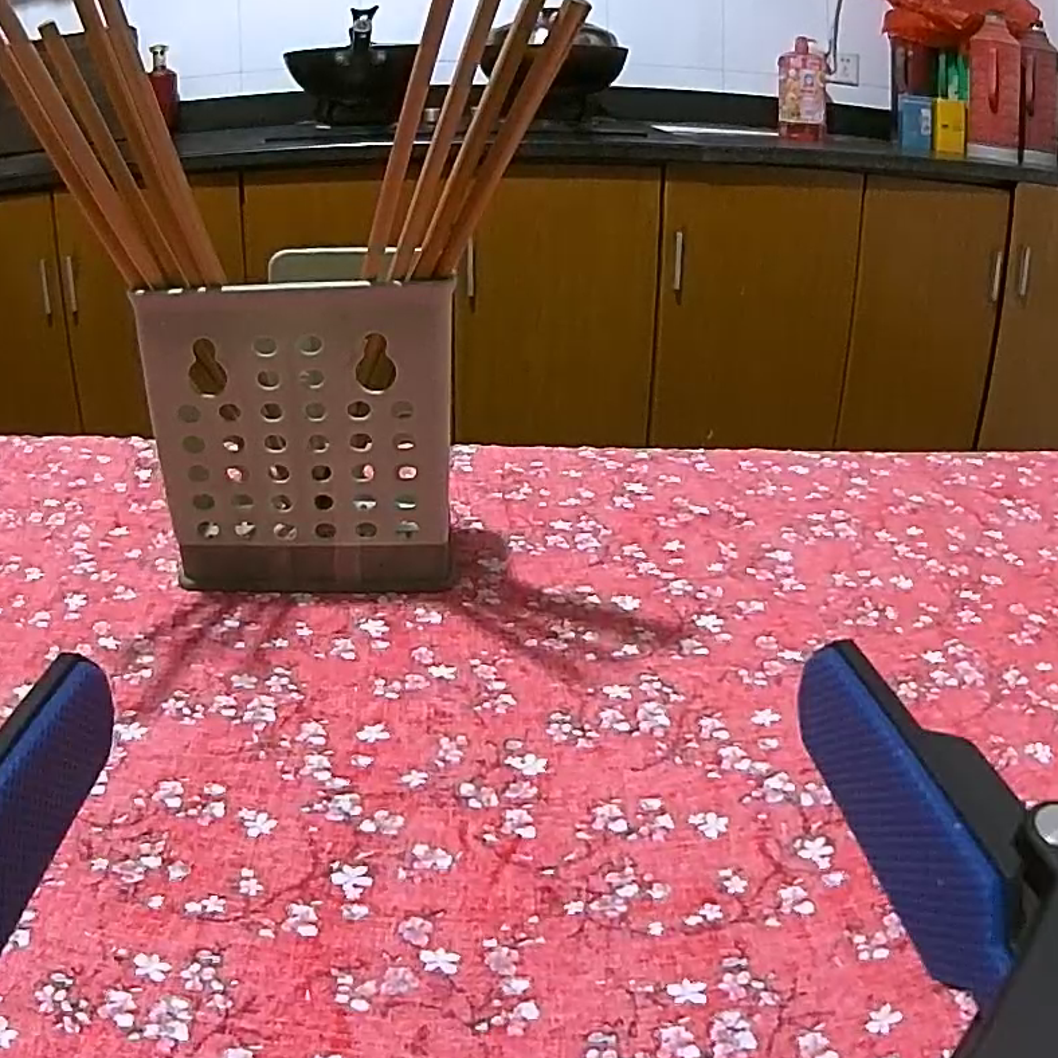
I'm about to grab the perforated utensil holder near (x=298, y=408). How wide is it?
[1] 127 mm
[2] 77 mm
1
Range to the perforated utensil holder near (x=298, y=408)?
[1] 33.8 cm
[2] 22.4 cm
1
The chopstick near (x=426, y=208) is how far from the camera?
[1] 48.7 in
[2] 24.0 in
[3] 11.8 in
3
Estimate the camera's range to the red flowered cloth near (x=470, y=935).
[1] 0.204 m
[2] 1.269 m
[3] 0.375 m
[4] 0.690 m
1
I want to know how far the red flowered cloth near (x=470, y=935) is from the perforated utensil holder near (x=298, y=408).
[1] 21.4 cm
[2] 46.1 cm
1
